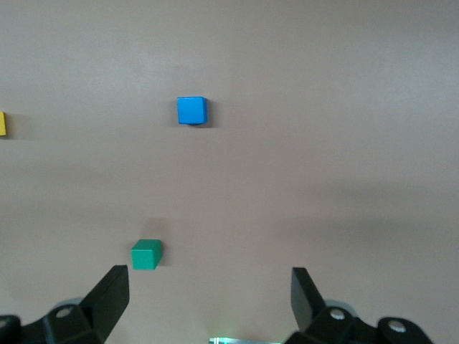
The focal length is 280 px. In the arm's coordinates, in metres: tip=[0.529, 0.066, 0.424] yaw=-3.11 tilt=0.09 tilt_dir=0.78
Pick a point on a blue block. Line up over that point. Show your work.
Blue block: pixel (191, 110)
Going straight down, the gripper lands at: (237, 164)
Offset right in the image ≈ -0.085 m
Offset up in the image ≈ 0.112 m
Image right, in the arm's axes = (cos(yaw), sin(yaw)) = (cos(-3.11), sin(-3.11)) = (-1.000, -0.032)
Image up, in the arm's axes = (-sin(yaw), cos(yaw)) = (0.032, -1.000)
Move = offset right × image right + offset up × image up = -0.085 × (-1.000, -0.032) + 0.112 × (0.032, -1.000) = (0.089, -0.109) m
Target = tip + move = (0.529, 0.066) + (0.089, -0.109) = (0.618, -0.043) m
Distance to move = √(0.089² + (-0.109)²) = 0.141 m
Lined up before the move (within 0.02 m)? 0.141 ≥ 0.02, so no
